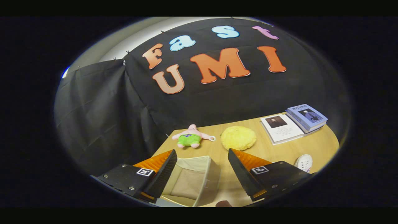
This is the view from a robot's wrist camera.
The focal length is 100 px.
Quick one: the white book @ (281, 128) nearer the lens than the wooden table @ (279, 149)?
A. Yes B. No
B. No

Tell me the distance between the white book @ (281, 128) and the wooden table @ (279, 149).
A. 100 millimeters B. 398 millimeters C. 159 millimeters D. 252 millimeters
C. 159 millimeters

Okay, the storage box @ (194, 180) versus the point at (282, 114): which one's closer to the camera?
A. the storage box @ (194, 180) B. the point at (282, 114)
A. the storage box @ (194, 180)

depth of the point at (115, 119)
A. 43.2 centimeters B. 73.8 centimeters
B. 73.8 centimeters

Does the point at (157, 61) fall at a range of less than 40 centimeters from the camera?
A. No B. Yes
A. No

